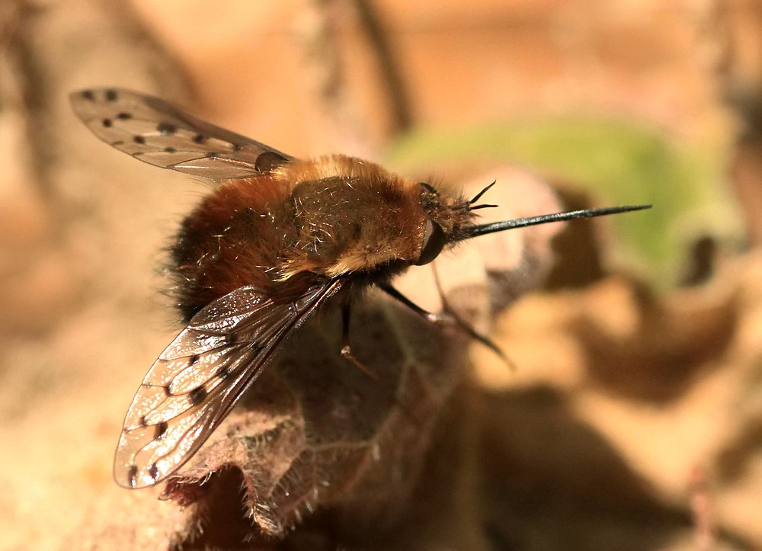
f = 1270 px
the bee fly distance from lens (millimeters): 44
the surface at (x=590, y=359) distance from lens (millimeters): 61
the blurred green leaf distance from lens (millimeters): 64
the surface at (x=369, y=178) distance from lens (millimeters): 47
